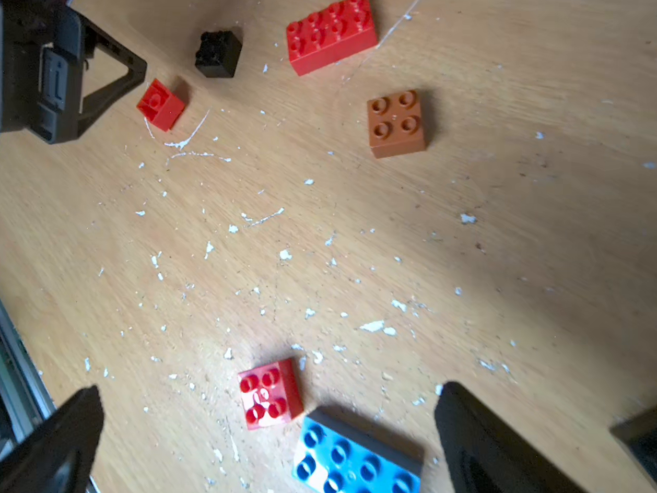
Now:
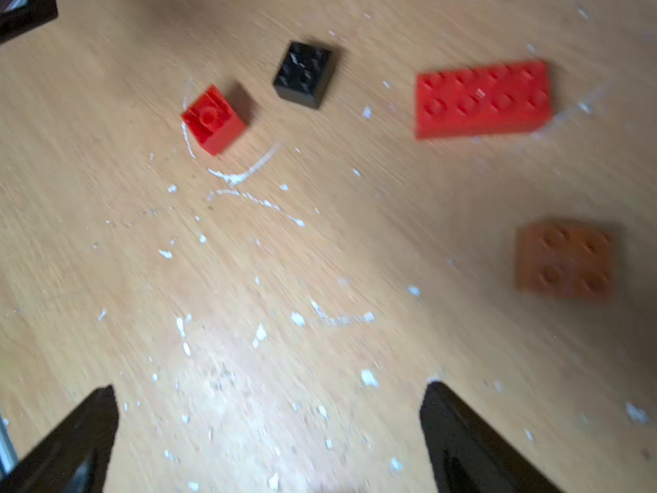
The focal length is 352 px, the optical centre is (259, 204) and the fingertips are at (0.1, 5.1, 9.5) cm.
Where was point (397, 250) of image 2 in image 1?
[294, 157]
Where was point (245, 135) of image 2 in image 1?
[186, 111]
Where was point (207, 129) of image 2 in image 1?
[154, 110]
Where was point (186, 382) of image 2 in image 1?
[161, 300]
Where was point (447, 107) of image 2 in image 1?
[305, 42]
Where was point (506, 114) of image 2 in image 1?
[344, 34]
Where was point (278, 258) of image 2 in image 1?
[216, 190]
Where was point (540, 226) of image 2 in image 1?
[370, 100]
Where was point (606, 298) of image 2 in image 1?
[419, 134]
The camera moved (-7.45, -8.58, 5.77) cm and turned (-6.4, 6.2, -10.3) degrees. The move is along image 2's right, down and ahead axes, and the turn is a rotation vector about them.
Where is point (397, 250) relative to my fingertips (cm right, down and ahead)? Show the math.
Same point in image 1: (294, 157)
Lens distortion: small
Corrected for the turn = (294, 157) rotated by (6.4, -6.2, 10.3) degrees = (268, 121)
Disparity in x = 268 - 397 = -129 px
Pixels from centre = 268 - 259 = 9 px
Depth = (focal length · move right - pixels from centre · move ahead) / disparity = (352 · (-7.45) - 9 · 5.77) / (-129) = (-2622.4 - 51.93) / (-129) = -2674.33 / (-129) = 20.7 cm
Right of the camera ≈ 8.1 cm
Down from the camera ≈ 2.5 cm
From the fingertips = (right, down, depth) - fingertips = (8.1, 2.5, 20.7) - (0.1, 5.1, 9.5) = (8.0, -2.6, 11.2) cm
Between the fingers? no
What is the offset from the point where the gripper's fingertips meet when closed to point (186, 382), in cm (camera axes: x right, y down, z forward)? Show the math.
Same point in image 1: (161, 300)
Lens distortion: small
Corrected for the turn = (161, 300) rotated by (6.4, -6.2, 10.3) degrees = (109, 239)
Disparity in y = 239 - 382 = -143 px
Pixels from centre = 239 - 204 = 35 px
Depth = (focal length · move down - pixels from centre · move ahead) / disparity = (352 · (-8.58) - 35 · 5.77) / (-143) = (-3020.16 - 201.95) / (-143) = -3222.11 / (-143) = 22.5 cm
Right of the camera ≈ -4.7 cm
Down from the camera ≈ 10.6 cm
From the fingertips = (right, down, depth) - fingertips = (-4.7, 10.6, 22.5) - (0.1, 5.1, 9.5) = (-4.8, 5.5, 13.0) cm
Between the fingers? no
